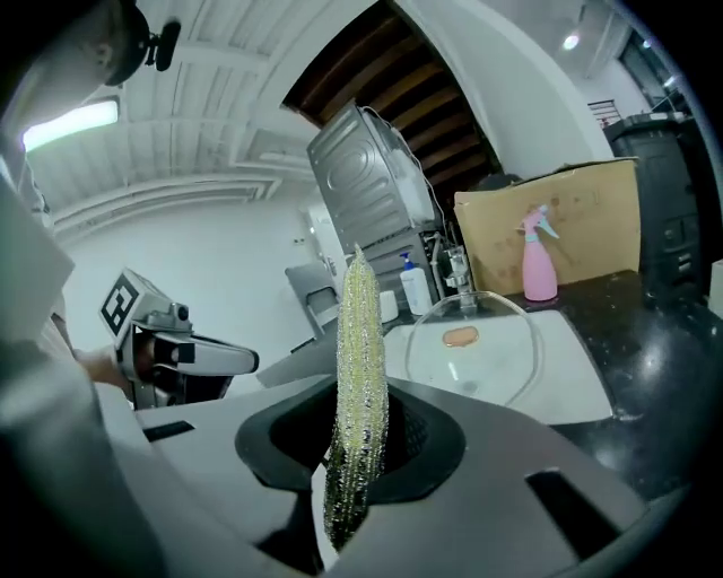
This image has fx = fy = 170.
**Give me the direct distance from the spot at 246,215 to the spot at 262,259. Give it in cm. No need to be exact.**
I'd say 66 centimetres.

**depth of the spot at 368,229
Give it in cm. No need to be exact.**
The depth is 91 centimetres.

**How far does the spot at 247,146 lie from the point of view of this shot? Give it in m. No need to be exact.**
Its depth is about 1.26 metres.

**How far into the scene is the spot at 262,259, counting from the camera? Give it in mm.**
2035 millimetres from the camera.

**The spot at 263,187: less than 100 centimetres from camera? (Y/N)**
N

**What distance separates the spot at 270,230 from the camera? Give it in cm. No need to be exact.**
About 218 centimetres from the camera.

